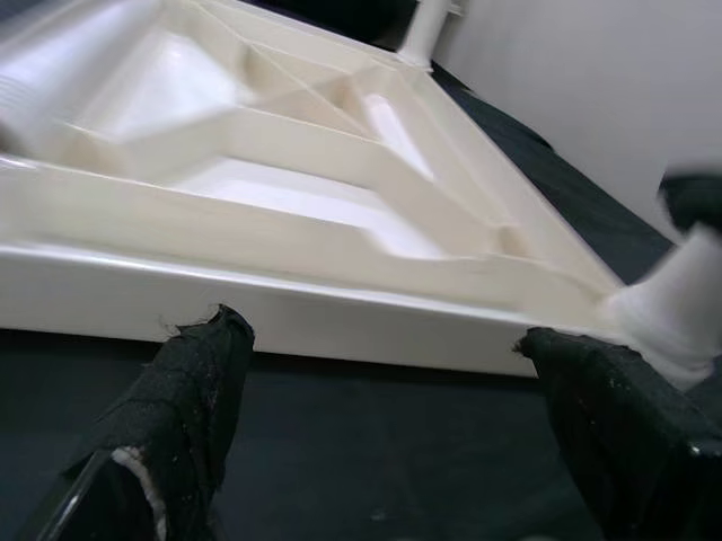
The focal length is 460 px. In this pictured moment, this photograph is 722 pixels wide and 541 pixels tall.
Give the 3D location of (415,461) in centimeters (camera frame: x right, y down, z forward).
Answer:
(1.8, 6.4, 15.8)

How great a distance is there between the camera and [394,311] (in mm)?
159

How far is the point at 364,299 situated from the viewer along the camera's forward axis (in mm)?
153

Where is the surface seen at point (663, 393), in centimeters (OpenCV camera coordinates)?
(4.6, 1.8, 6.9)

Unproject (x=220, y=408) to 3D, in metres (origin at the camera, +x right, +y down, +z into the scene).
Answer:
(-0.025, 0.023, 0.079)

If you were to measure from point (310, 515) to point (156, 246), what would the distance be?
9.5cm

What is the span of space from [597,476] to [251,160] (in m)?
0.23

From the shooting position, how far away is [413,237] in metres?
0.27

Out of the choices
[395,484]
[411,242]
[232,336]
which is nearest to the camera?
[232,336]

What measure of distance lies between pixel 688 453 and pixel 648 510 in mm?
14

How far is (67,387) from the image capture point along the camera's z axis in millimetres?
135

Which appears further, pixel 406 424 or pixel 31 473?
pixel 406 424

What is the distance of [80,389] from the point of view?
136mm

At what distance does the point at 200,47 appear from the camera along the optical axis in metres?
0.35

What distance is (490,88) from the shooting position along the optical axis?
0.86 meters

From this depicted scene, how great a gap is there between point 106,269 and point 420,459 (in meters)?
0.12

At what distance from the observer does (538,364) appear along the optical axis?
9.9cm

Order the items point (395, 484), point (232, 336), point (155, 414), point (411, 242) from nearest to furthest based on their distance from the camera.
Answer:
point (155, 414) < point (232, 336) < point (395, 484) < point (411, 242)

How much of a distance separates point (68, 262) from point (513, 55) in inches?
34.79

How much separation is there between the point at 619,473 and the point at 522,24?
92.6 centimetres

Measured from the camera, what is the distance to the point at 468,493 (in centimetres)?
15.7

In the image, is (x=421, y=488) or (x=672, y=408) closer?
(x=672, y=408)

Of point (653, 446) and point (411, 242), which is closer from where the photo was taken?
point (653, 446)
